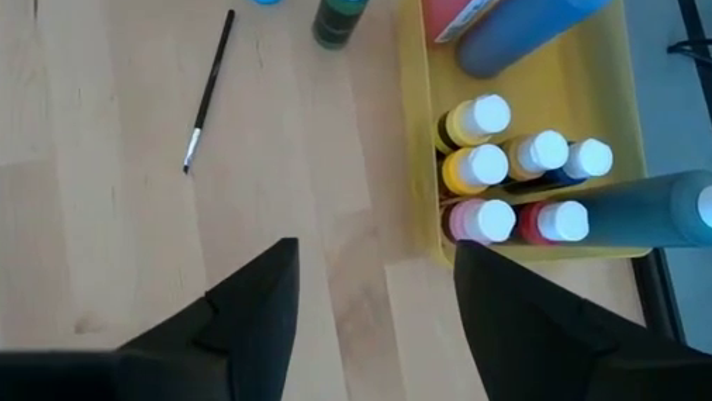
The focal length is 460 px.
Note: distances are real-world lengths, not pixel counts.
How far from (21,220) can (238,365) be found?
342 millimetres

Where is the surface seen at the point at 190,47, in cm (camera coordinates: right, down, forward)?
(-13.4, -12.4, 36.0)

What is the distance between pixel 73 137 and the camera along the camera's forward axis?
33.3 cm

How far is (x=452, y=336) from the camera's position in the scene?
0.39 metres

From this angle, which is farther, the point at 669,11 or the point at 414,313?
the point at 669,11

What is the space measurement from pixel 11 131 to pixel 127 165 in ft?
0.28

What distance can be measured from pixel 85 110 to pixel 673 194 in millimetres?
410

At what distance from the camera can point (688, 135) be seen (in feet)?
4.94

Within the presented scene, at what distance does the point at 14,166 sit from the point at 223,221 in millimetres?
154

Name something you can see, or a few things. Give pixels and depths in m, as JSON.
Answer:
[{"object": "translucent yellow tray", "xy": [624, 72], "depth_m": 0.395}, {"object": "thin dark white-tipped brush", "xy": [208, 90], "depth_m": 0.358}]

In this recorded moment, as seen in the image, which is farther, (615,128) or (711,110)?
(711,110)

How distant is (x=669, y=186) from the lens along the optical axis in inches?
11.48

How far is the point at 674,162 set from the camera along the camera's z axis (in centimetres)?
148.3

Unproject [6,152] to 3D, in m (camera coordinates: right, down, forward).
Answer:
(-0.255, -0.035, 0.321)

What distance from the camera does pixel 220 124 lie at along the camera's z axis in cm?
36.0

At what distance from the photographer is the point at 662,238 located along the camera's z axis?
0.30 m

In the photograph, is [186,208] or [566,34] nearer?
[186,208]

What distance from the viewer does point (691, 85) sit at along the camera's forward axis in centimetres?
152.8
